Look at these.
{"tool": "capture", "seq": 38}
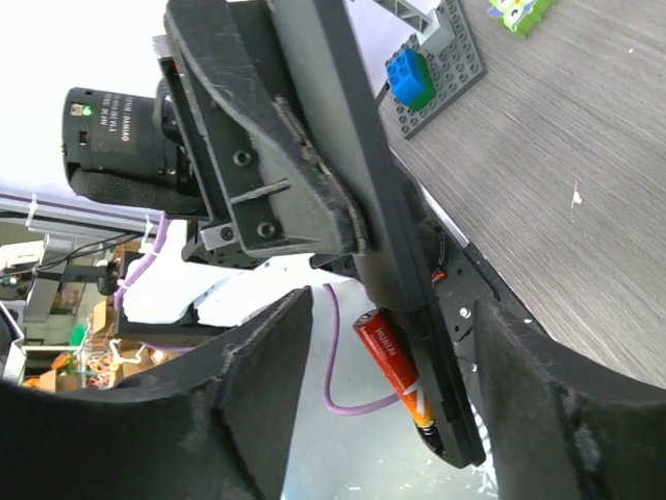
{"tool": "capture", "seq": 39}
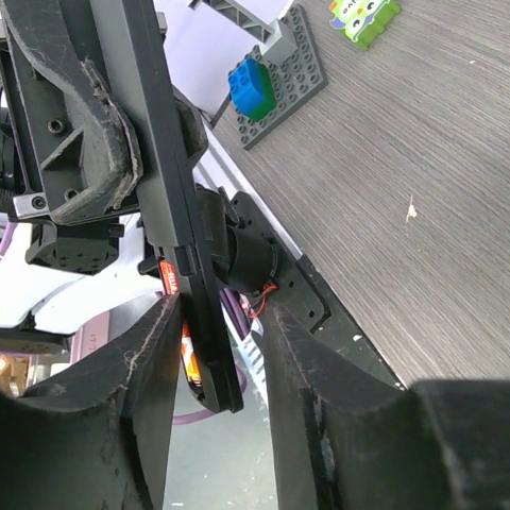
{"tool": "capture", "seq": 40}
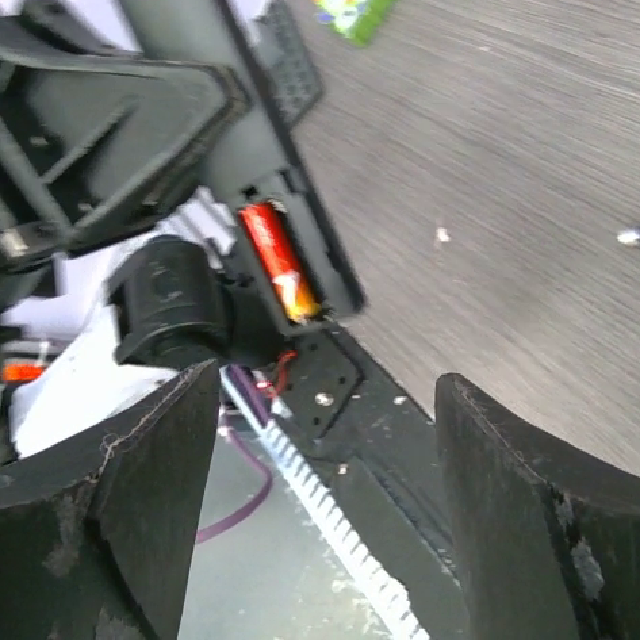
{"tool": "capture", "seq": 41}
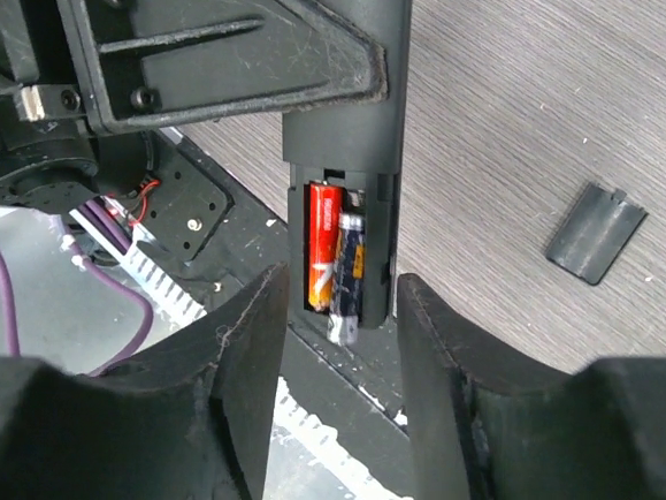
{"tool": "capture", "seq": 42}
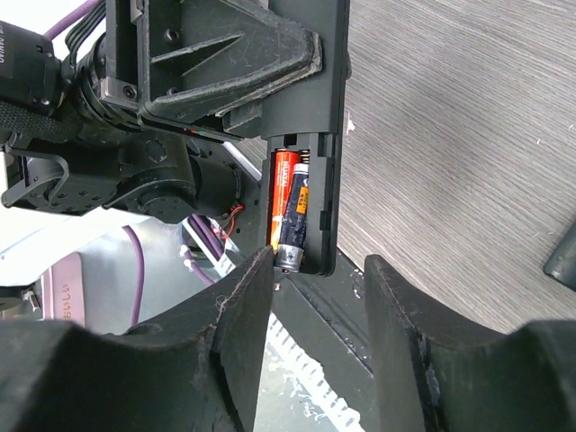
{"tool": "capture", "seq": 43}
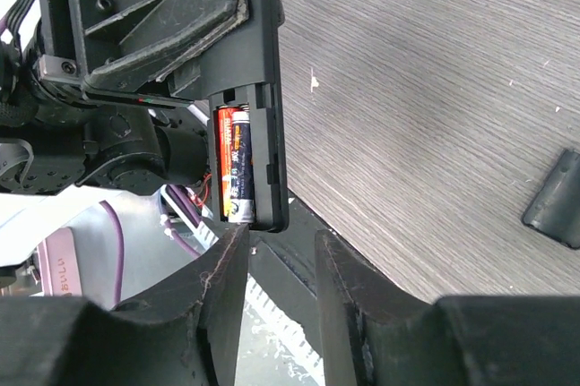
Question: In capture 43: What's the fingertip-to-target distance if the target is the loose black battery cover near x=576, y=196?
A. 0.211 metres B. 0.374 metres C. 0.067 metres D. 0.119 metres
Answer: A

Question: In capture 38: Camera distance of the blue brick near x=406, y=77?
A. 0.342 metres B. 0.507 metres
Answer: B

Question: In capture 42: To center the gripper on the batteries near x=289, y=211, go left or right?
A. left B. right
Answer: A

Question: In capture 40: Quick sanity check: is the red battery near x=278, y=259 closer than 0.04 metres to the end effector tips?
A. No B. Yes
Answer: A

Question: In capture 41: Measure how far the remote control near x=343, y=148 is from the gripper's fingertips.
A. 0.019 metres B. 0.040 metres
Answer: B

